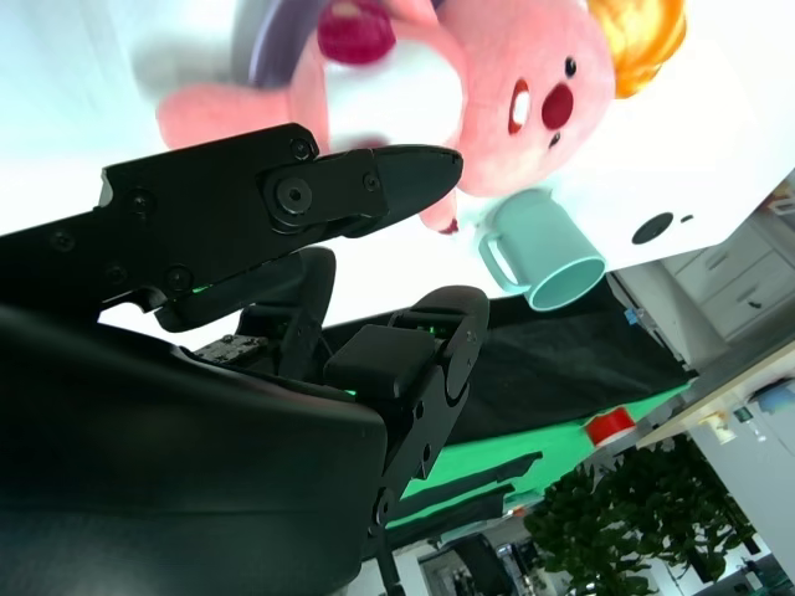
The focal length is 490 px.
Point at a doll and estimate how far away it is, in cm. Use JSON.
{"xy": [506, 81], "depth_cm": 23.9}
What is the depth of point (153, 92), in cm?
27.4
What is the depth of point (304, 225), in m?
0.085
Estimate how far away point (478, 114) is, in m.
0.249
